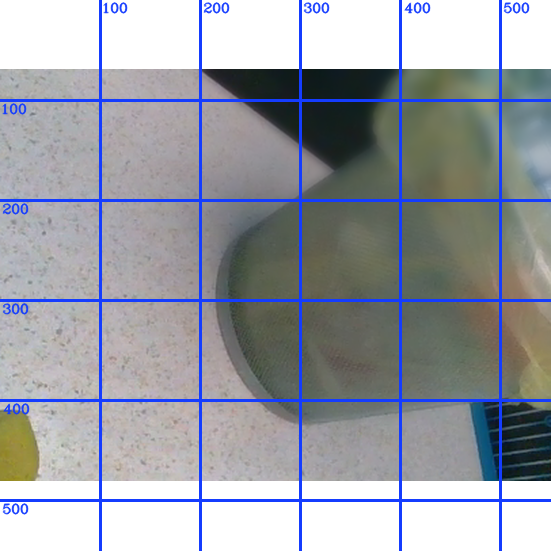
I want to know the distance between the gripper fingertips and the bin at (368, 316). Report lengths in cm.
29.2
